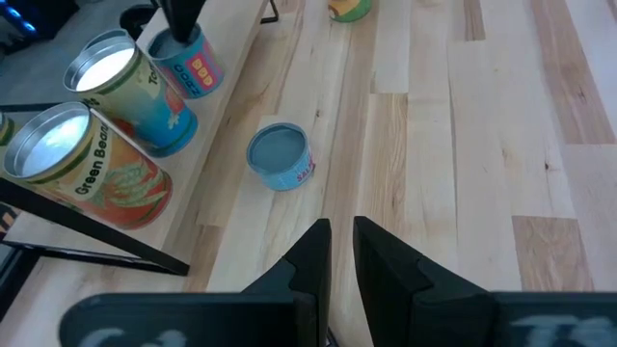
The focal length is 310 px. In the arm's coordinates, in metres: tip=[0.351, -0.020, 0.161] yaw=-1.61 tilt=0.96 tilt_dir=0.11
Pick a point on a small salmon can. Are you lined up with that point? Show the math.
Small salmon can: at (280, 158)
Where the gripper would land, going straight down: (370, 318)
Gap right in the image ≈ -0.075 m
Gap up in the image ≈ 0.150 m
Image right, in the arm's axes = (cos(yaw), sin(yaw)) = (cos(-1.61), sin(-1.61)) = (-0.039, -0.999)
Image up, in the arm's axes = (-sin(yaw), cos(yaw)) = (0.999, -0.039)
Move = gap right · image right + gap up · image up = -0.075 · (-0.039, -0.999) + 0.150 · (0.999, -0.039) = (0.153, 0.069) m
Target = tip + move = (0.351, -0.020) + (0.153, 0.069) = (0.504, 0.049) m
Distance to move = √(0.153² + 0.069²) = 0.168 m
Lined up (within 0.02 m)? 0.168 ≥ 0.02, so no
